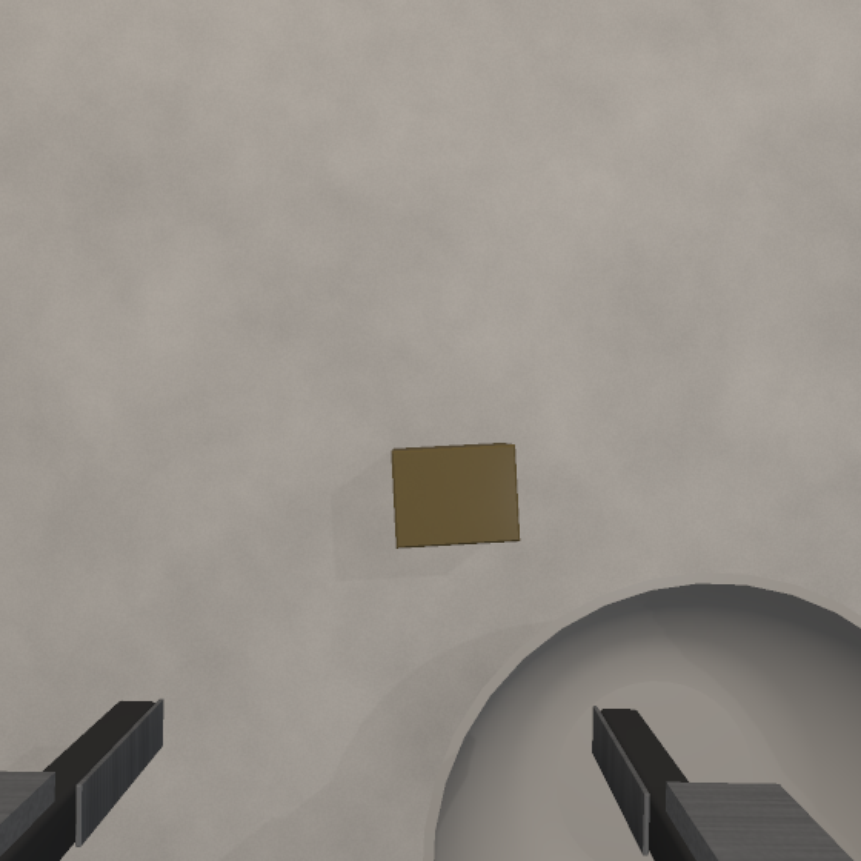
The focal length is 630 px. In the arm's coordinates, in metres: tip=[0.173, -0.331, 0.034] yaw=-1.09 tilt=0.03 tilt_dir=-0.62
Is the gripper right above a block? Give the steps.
Block: at (455, 495)
Spot straight below the gripper: (388, 630)
Gap right in the picture ≈ 0.020 m
Gap up in the picture ≈ 0.049 m
Picture right, in the arm's axes = (cos(yaw), sin(yaw)) = (cos(-1.09), sin(-1.09)) = (0.462, -0.887)
Picture up, in the arm's axes = (-sin(yaw), cos(yaw)) = (0.887, 0.462)
Move = gap right × picture right + gap up × picture up = 0.020 × (0.462, -0.887) + 0.049 × (0.887, 0.462) = (0.053, 0.005) m
New position = tip + move = (0.173, -0.331) + (0.053, 0.005) = (0.226, -0.326) m
Length of the move = √(0.053² + 0.005²) = 0.053 m
Lined up (within 0.02 m)? 0.053 ≥ 0.02, so no
